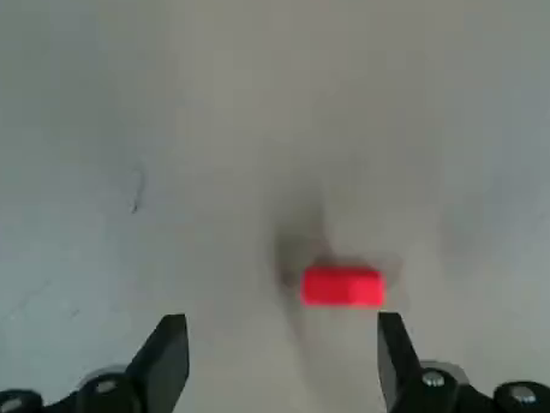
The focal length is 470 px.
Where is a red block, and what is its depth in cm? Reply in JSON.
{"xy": [327, 285], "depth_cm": 17.9}
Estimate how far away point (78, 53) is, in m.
0.188
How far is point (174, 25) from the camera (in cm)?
18.4
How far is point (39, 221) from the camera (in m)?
0.196
